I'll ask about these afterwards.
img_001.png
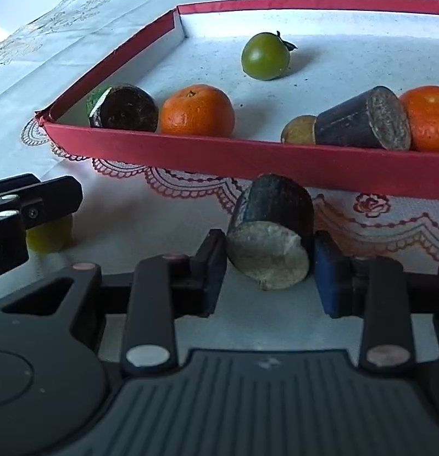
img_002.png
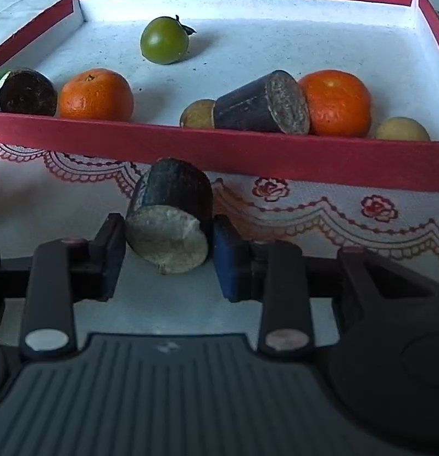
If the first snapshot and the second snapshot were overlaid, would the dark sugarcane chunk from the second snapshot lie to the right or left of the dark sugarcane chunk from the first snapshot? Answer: left
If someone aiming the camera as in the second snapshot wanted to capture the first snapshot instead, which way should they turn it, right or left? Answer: left
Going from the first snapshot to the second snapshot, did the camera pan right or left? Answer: right
